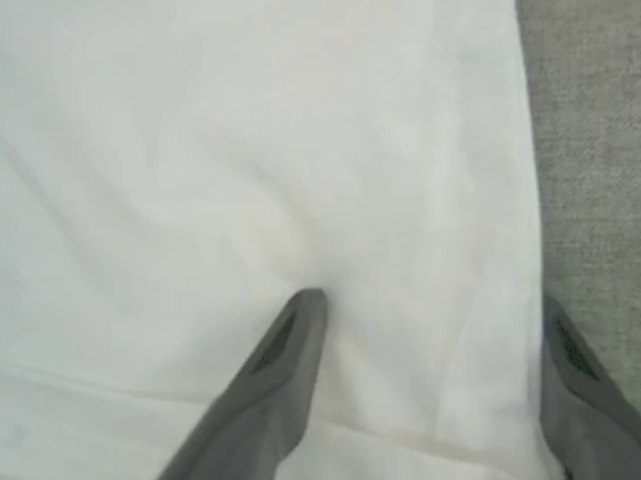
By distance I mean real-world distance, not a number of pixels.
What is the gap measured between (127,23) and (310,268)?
8.3cm

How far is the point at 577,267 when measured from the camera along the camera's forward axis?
0.303 ft

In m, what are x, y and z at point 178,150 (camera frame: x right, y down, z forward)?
(-0.033, -0.021, 0.132)

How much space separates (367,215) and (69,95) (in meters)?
0.090

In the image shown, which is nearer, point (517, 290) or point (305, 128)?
point (517, 290)

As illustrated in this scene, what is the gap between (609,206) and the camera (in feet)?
0.298

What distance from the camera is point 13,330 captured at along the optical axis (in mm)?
148

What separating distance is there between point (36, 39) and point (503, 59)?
5.00 inches

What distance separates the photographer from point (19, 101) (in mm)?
154

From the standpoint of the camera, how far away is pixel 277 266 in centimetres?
12.0

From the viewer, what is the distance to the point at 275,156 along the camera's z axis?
0.121m

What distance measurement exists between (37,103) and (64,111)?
0.034ft

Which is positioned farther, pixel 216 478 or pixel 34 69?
pixel 34 69

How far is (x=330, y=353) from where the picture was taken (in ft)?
0.364

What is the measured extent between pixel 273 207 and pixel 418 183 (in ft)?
0.113

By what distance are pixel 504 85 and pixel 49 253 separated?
12.0cm

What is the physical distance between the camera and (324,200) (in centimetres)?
11.5

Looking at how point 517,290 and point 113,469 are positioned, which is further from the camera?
point 113,469

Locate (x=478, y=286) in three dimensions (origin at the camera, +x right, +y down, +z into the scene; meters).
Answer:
(0.031, 0.009, 0.097)

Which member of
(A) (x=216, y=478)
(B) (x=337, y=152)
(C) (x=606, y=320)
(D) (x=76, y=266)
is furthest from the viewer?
(D) (x=76, y=266)

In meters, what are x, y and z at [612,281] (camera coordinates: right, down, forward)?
(0.055, 0.008, 0.090)

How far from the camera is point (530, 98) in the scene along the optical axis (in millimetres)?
99

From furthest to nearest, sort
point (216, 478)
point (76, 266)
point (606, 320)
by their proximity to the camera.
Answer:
point (76, 266) > point (606, 320) > point (216, 478)
